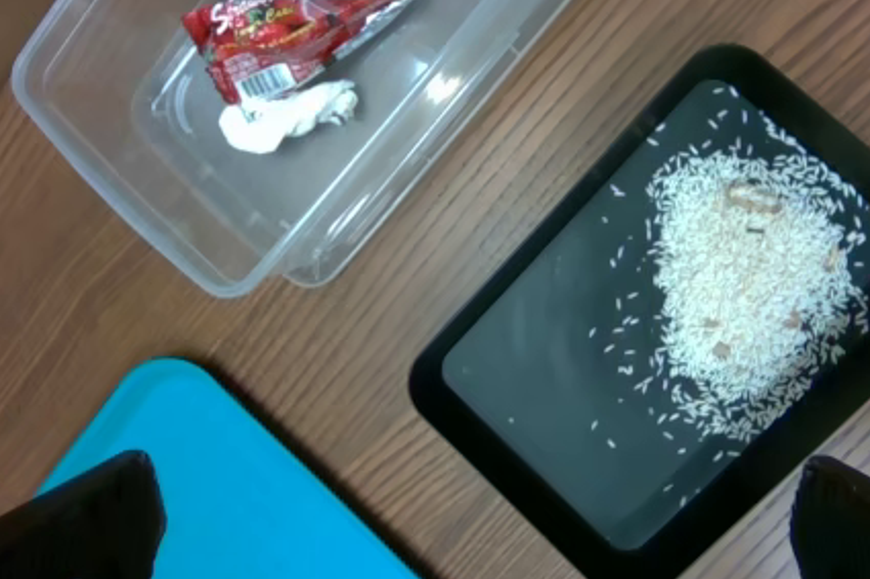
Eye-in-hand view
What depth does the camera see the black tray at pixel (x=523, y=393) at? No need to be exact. approximately 42 cm
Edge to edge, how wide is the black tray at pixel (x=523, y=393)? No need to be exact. approximately 20 cm
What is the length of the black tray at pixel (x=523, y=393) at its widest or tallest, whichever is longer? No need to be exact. approximately 29 cm
